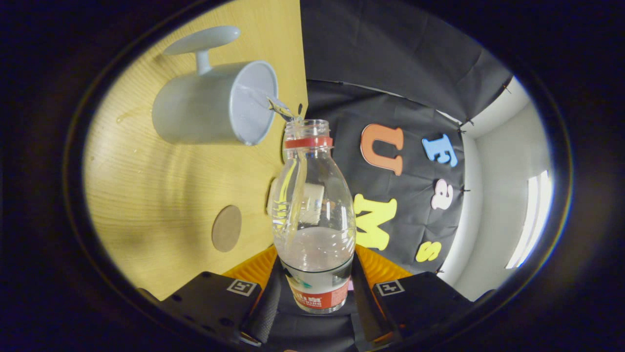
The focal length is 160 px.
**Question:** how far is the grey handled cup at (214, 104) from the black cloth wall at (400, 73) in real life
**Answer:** Roughly 1.126 m

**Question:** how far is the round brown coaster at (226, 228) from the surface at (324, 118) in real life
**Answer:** Roughly 0.815 m

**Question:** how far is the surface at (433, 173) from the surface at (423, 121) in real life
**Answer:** Roughly 0.454 m

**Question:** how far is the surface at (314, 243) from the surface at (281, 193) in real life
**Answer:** Roughly 0.040 m

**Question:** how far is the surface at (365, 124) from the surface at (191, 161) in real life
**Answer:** Roughly 0.925 m

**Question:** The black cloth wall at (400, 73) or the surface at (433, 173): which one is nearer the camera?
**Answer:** The black cloth wall at (400, 73)

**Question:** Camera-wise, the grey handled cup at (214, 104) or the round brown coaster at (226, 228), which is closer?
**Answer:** The grey handled cup

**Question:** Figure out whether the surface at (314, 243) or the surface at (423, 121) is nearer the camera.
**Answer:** The surface at (314, 243)

